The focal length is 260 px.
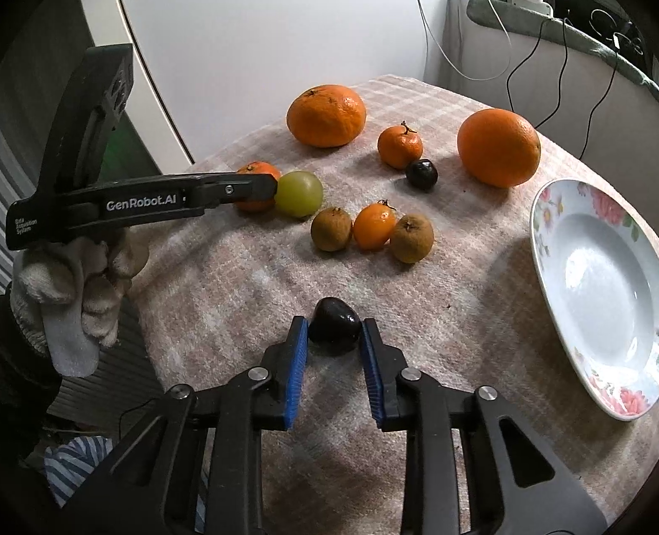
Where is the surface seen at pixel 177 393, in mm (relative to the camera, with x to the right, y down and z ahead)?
(-48, 40, 64)

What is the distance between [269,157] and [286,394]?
0.713 feet

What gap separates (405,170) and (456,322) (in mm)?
120

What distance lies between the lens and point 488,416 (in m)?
0.05

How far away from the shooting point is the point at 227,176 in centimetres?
13.4

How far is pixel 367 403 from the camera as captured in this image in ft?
0.35

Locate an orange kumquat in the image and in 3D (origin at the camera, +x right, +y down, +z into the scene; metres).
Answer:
(373, 227), at (0.025, -0.023, 0.145)

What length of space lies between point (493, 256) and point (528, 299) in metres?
0.04

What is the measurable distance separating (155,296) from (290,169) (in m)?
0.15

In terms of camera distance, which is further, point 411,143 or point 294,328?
point 411,143

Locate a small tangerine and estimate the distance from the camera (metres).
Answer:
(400, 147), 0.178 metres

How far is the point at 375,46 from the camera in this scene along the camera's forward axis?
313 mm

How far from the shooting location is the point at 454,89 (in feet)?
1.57

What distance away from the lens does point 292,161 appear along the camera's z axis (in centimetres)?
21.8

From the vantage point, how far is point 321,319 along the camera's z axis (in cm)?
11.8

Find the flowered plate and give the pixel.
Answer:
[601, 289]

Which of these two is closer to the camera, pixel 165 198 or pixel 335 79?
pixel 165 198

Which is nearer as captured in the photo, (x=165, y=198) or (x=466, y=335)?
(x=165, y=198)

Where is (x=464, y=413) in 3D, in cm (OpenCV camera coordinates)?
(4.1, 4.5, 6.1)

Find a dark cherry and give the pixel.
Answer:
(334, 326)

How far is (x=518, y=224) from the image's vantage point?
15.0 centimetres
